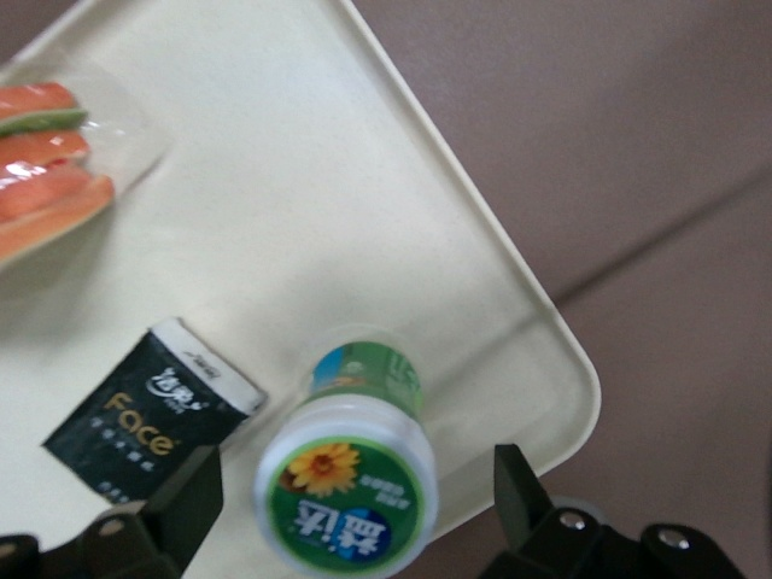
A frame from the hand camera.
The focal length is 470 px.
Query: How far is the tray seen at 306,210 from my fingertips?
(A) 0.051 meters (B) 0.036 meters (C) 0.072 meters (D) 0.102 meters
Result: (D) 0.102 meters
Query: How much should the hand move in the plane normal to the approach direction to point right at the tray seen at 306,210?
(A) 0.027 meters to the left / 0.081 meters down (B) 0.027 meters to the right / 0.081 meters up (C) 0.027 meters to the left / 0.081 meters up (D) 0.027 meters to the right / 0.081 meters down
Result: (C) 0.027 meters to the left / 0.081 meters up
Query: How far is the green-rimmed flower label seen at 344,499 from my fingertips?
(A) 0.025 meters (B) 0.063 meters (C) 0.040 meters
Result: (A) 0.025 meters
